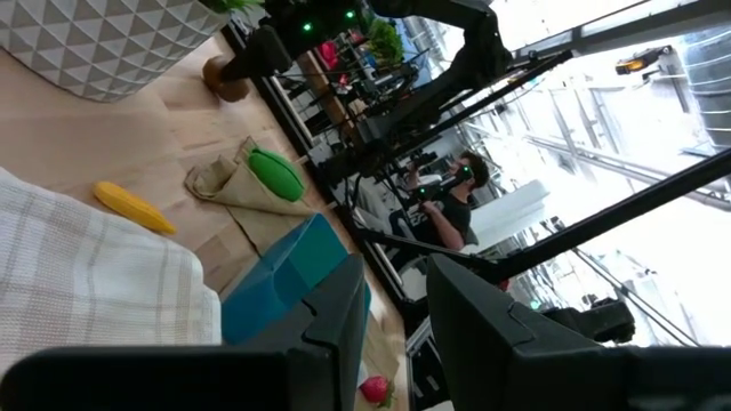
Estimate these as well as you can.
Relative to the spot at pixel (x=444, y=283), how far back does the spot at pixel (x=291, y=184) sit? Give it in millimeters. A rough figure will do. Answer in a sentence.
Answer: The extra depth of the spot at pixel (x=291, y=184) over the spot at pixel (x=444, y=283) is 419 mm.
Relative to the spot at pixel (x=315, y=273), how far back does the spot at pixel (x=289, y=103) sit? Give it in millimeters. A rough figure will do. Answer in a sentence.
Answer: The extra depth of the spot at pixel (x=289, y=103) over the spot at pixel (x=315, y=273) is 332 mm.
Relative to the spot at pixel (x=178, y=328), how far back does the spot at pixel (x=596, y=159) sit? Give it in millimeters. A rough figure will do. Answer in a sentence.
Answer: The extra depth of the spot at pixel (x=596, y=159) over the spot at pixel (x=178, y=328) is 3525 mm.
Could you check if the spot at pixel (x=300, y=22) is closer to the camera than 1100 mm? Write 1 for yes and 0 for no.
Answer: 1
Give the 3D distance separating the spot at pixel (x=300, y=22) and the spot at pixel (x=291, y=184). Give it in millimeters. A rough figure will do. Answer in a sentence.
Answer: The straight-line distance between the spot at pixel (x=300, y=22) and the spot at pixel (x=291, y=184) is 209 mm.
